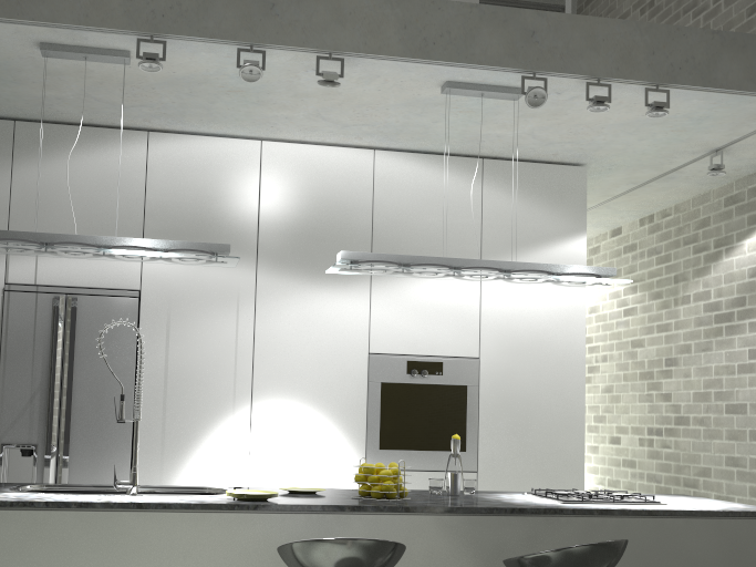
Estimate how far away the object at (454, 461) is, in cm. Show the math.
Opposite edges: (457, 434), (453, 496)
Physical size ≈ 29.3 cm
Size in pixels = √((457 - 453)² + (496 - 434)²) = 62 px
Focal length ≈ 980 px
Depth = focal length · physical size / size in pixels = 980 · 29.3 / 62 = 463.1 cm
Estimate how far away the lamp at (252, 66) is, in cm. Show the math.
Opposite edges: (250, 46), (250, 82)
Physical size ≈ 16.2 cm
Size in pixels = 82 - 46 = 36 px
Depth = focal length · physical size / size in pixels = 980 · 16.2 / 36 = 441.0 cm
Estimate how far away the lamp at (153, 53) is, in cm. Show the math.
Opposite edges: (151, 38), (151, 72)
Physical size ≈ 15.4 cm
Size in pixels = 72 - 38 = 34 px
Depth = focal length · physical size / size in pixels = 980 · 15.4 / 34 = 443.9 cm
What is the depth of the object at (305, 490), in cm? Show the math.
Opposite edges: (280, 490), (325, 490)
Physical size ≈ 20.9 cm
Size in pixels = 325 - 280 = 45 px
Depth = focal length · physical size / size in pixels = 980 · 20.9 / 45 = 455.2 cm
